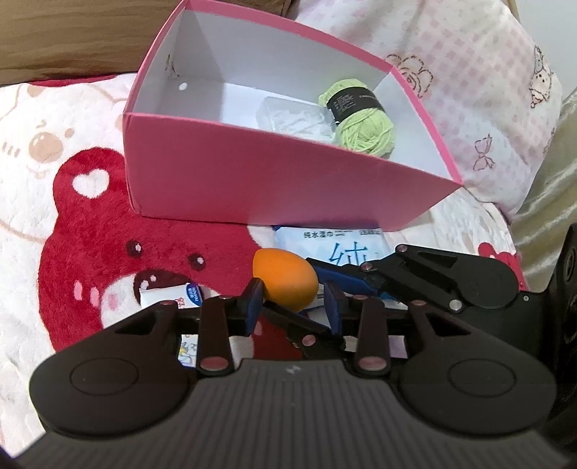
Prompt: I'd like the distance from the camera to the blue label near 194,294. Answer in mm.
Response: 172 millimetres

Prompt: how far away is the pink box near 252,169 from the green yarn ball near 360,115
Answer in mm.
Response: 182 millimetres

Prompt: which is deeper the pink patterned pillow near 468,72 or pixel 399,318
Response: the pink patterned pillow near 468,72

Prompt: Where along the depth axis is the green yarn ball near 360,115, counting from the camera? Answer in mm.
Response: 283 millimetres

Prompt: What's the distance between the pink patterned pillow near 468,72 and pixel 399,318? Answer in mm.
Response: 447 millimetres

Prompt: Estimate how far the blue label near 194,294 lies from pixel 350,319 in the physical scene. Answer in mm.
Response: 116 millimetres

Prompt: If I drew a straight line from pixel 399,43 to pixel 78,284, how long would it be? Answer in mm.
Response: 463 millimetres

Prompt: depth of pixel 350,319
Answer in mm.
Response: 98 millimetres

